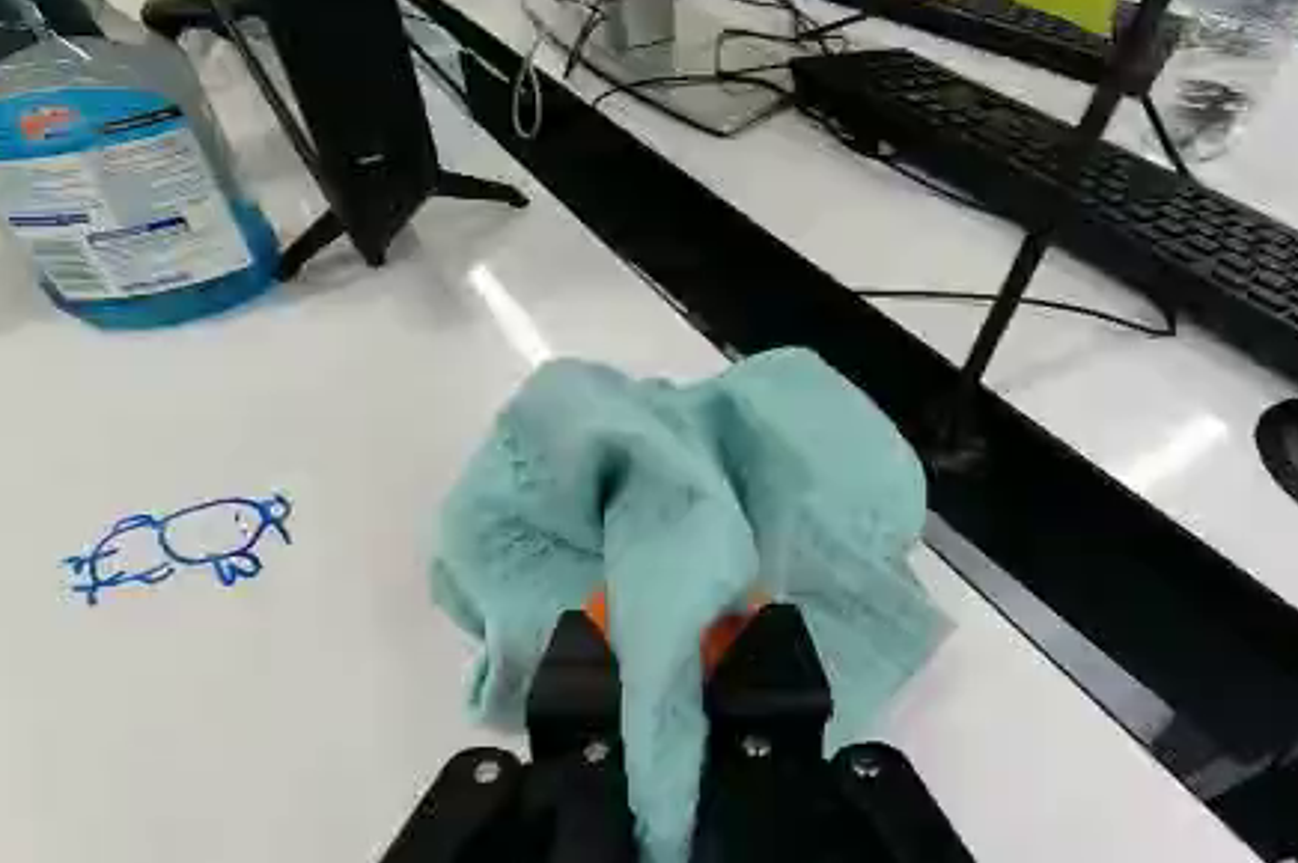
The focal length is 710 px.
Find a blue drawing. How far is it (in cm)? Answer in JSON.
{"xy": [183, 543], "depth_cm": 29.2}
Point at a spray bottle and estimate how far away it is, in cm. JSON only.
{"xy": [105, 171], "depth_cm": 31.8}
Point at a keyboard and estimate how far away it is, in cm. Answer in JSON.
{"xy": [1129, 215], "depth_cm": 39.7}
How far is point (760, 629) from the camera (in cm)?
14.9
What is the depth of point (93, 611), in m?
0.271
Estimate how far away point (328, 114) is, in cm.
30.0
